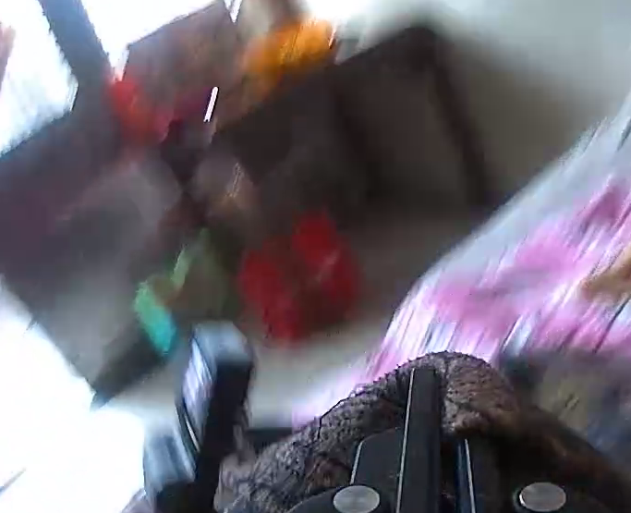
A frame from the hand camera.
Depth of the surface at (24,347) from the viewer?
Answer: 254 centimeters.
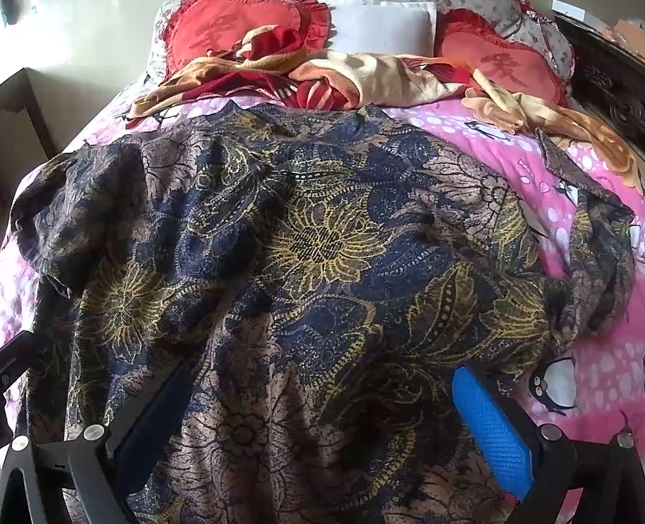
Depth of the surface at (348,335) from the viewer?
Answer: 16 centimeters.
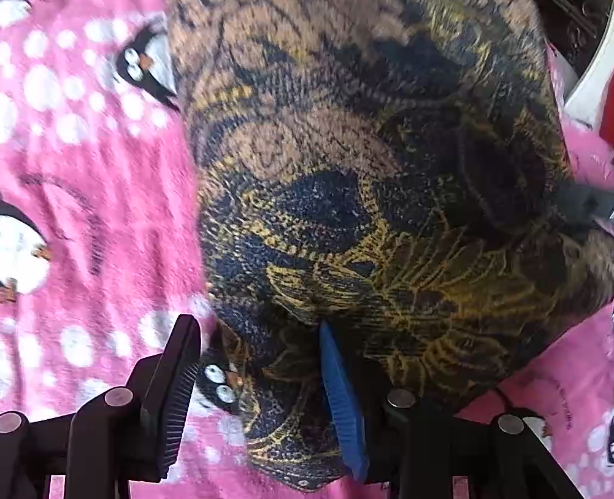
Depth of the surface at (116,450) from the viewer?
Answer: 6 centimeters.
